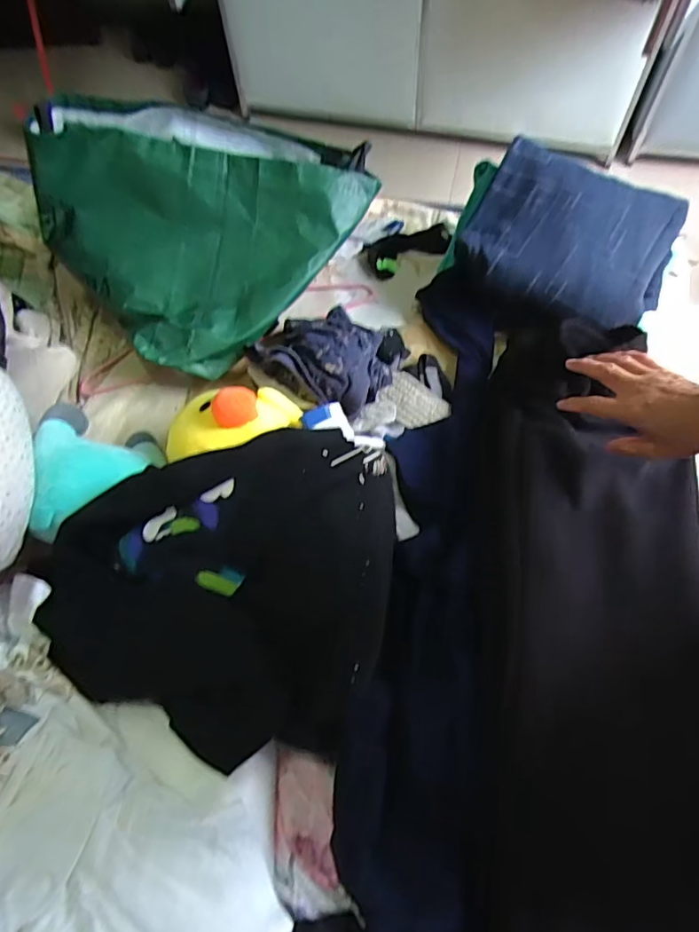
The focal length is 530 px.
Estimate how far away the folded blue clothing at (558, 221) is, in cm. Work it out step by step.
Opposite edges: (459, 227), (658, 304)
Actual size: about 27.4 cm
Size in the image = sqrt((658 - 459)^2 + (304 - 227)^2) = 213 px
Distance from the camera = focal length * actual size / size in the image = 530 * 27.4 / 213 = 68.2 cm
